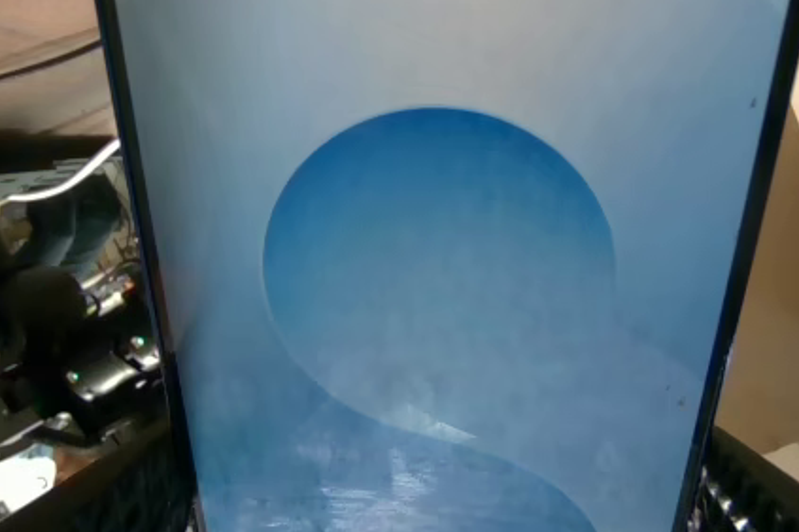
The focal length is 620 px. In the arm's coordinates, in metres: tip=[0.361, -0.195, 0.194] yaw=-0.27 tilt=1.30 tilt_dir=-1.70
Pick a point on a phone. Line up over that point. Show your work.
Phone: at (452, 89)
Where the gripper would land: (436, 455)
Offset right in the picture ≈ 0.026 m
Offset up in the picture ≈ 0.018 m
Picture right, in the arm's axes = (cos(yaw), sin(yaw)) = (cos(-0.27), sin(-0.27)) = (0.964, -0.267)
Picture up, in the arm's axes = (-sin(yaw), cos(yaw)) = (0.267, 0.964)
Move = offset right × picture right + offset up × picture up = 0.026 × (0.964, -0.267) + 0.018 × (0.267, 0.964) = (0.030, 0.010) m
New position = tip + move = (0.361, -0.195) + (0.030, 0.010) = (0.391, -0.185) m
Length of the move = √(0.030² + 0.010²) = 0.032 m
Lined up to begin with (within 0.02 m)? 0.032 ≥ 0.02, so no
